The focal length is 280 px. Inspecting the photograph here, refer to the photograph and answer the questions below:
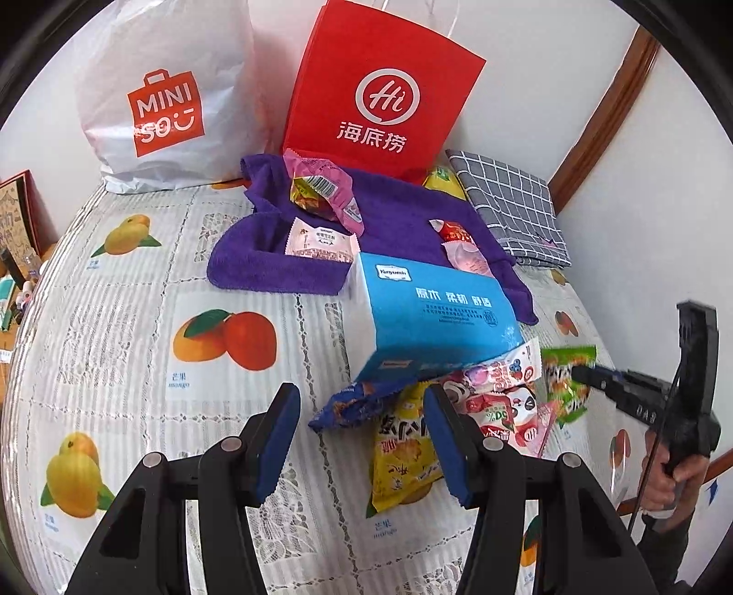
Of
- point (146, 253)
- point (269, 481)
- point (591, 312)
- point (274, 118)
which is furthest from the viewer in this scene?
point (591, 312)

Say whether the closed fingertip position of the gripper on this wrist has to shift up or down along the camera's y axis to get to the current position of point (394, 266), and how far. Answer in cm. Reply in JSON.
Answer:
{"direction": "up", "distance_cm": 7.5}

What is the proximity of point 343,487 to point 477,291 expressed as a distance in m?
0.193

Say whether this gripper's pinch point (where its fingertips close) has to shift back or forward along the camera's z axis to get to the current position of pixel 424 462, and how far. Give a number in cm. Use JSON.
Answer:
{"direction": "forward", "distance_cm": 2.5}

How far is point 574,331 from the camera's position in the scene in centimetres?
39.1

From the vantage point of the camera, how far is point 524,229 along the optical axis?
0.472m

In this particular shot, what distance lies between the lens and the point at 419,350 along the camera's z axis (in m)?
0.188

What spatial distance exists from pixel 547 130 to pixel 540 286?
0.404 m

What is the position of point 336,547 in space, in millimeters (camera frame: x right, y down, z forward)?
(-16, 145, 134)

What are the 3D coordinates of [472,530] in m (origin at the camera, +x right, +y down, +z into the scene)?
(0.086, 0.166, 0.161)

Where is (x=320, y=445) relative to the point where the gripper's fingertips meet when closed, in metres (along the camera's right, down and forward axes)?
(-0.028, 0.052, 0.047)

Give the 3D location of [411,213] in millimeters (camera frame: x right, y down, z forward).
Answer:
(74, -155, 393)

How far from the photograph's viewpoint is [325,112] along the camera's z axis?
0.936ft

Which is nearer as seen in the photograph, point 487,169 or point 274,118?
point 274,118

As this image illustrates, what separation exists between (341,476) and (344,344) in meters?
0.106

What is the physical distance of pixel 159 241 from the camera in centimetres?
22.6

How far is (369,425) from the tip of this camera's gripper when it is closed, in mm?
81

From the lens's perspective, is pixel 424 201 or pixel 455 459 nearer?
pixel 455 459

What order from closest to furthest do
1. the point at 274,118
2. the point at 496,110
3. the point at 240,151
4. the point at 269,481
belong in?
the point at 269,481
the point at 240,151
the point at 274,118
the point at 496,110

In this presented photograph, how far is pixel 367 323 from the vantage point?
190mm

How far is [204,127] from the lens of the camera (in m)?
0.222

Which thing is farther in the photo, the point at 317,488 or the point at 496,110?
the point at 496,110

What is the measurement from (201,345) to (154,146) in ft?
0.812

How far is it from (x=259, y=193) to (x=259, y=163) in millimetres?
75

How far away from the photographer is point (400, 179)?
388mm

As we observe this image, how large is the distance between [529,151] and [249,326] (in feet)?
2.281

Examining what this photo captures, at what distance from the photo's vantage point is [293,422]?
10.6 centimetres
